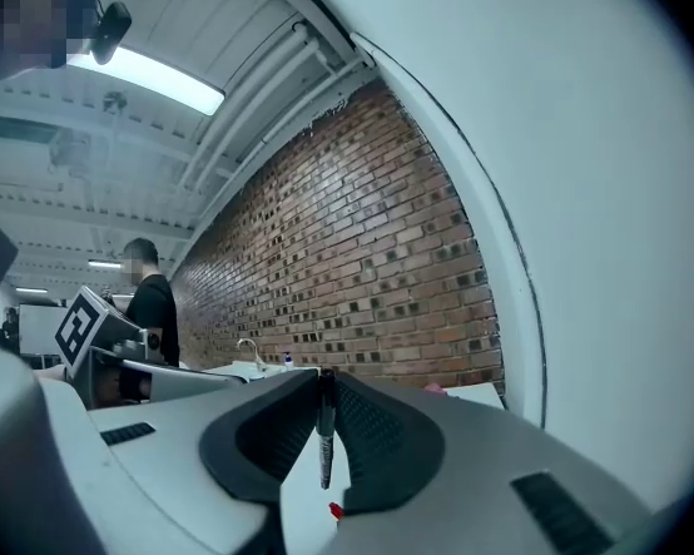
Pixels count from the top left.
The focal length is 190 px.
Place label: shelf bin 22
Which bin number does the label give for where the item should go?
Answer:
Bin 22
Is it the case that pixel (x=380, y=193) lies farther from the camera than the thin dark pen near (x=325, y=435)? (yes/no)
Answer:
Yes.
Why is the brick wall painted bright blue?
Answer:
The brick wall isn't bright blue; its bricks are reddish-brown with some darker ones.
Which is closest to the camera between pixel (x=403, y=173) and pixel (x=273, y=332)?
Answer:
Pixel (x=403, y=173).
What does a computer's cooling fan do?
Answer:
It moves air over hot parts such as the processor so they don't overheat.
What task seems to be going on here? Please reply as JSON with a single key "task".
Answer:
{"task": "gripping a thin pen-like object over a white surface"}
What is the distance between the camera and pixel (x=456, y=357)? Don't use digits.
Answer:
Twenty-six inches.
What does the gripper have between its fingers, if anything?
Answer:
A thin, dark pen-like object
